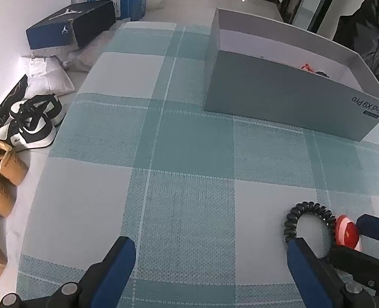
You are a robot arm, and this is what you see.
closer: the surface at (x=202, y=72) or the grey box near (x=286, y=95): the grey box near (x=286, y=95)
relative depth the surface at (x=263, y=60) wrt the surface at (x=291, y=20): -1127 millimetres
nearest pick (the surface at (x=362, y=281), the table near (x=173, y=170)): the surface at (x=362, y=281)
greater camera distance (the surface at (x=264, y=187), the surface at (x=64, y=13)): the surface at (x=64, y=13)
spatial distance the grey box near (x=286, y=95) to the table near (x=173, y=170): 108 millimetres
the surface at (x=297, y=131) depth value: 201 millimetres
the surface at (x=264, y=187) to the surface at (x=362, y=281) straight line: 98 millimetres
